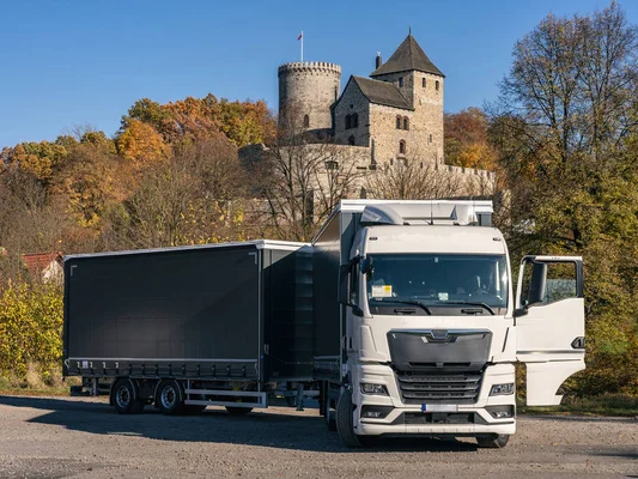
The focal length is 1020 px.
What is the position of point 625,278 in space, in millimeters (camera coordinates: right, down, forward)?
(8950, 1136, 29651)

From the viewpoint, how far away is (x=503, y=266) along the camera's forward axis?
1418 centimetres

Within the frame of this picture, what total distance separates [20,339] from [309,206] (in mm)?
30366

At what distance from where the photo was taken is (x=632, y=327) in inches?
1105

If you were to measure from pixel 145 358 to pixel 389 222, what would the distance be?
29.9ft

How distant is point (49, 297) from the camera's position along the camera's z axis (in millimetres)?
33318

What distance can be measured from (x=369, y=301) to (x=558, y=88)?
28152 mm

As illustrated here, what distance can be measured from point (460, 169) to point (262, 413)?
56.9 m

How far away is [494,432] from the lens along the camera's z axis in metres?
13.7

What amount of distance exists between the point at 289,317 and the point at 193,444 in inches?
181

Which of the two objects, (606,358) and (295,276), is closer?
(295,276)

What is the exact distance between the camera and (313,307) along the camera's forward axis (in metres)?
19.0

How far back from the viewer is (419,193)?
54059 millimetres

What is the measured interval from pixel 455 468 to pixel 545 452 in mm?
2193

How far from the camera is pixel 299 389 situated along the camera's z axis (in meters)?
19.1

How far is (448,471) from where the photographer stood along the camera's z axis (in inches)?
484

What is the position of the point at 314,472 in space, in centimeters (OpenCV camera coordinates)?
(-6, 281, 1223)

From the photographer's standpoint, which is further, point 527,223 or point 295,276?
point 527,223

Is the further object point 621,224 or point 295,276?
point 621,224

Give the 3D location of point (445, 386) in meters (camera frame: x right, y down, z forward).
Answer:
(1.72, 1.98, 13.73)

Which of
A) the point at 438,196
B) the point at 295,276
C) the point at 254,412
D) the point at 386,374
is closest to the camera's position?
the point at 386,374

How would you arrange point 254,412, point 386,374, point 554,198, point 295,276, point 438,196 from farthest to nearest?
point 438,196 → point 554,198 → point 254,412 → point 295,276 → point 386,374

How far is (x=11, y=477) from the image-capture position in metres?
12.0
